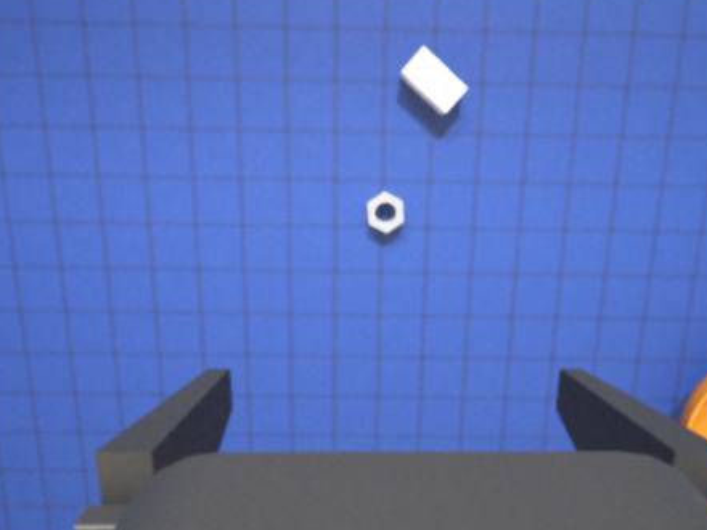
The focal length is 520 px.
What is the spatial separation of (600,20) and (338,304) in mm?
287

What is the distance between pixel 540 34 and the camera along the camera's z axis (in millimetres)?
369

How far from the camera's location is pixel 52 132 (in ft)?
1.288

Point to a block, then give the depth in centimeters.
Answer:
(433, 81), 35.7 centimeters

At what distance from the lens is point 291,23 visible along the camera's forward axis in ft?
1.218

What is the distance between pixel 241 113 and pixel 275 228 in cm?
9.0

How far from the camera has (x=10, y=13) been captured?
0.375 m

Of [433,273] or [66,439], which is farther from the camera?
[66,439]

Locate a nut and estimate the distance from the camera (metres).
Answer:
(394, 220), 0.387 metres

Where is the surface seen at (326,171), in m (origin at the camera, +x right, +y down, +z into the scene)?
(-0.020, -0.072, 0.394)

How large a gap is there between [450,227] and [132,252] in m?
0.251

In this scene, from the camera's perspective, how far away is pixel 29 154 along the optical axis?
1.302 feet

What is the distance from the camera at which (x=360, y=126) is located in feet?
1.266

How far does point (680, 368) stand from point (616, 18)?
0.931 ft

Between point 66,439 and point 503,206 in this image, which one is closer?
point 503,206

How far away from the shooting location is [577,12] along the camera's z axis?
1.196 ft

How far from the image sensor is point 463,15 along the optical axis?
14.45 inches

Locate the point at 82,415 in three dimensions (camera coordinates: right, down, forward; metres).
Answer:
(-0.228, 0.127, 0.444)
